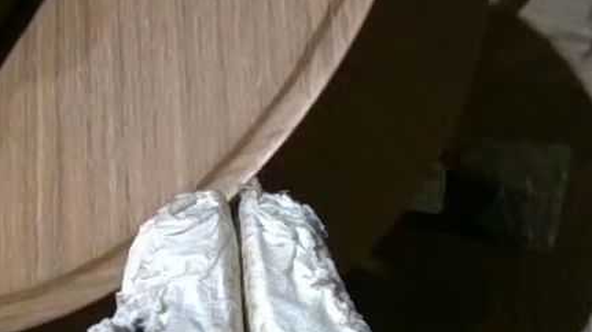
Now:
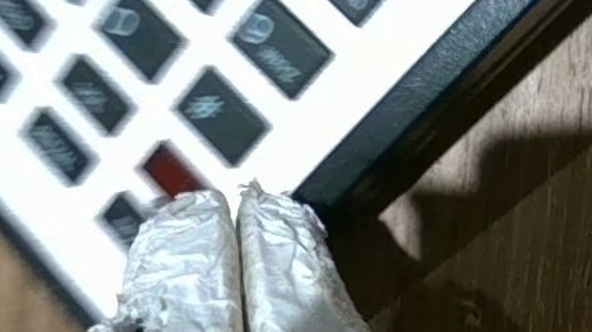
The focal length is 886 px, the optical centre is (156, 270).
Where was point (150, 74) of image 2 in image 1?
out of view
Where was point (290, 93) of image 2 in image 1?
out of view
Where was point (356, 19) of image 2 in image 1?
out of view
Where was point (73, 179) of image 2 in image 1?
out of view
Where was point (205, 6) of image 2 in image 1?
out of view
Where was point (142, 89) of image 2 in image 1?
out of view
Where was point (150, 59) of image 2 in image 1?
out of view
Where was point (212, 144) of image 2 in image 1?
out of view
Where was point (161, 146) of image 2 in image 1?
out of view
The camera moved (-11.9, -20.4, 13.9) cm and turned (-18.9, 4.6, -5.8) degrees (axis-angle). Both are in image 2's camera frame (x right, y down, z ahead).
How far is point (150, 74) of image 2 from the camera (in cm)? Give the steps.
Same point in image 1: out of view, so can't triangulate
Depth ≈ 15.2 cm
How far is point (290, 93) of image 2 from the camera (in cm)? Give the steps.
Same point in image 1: out of view, so can't triangulate
Depth ≈ 14.1 cm
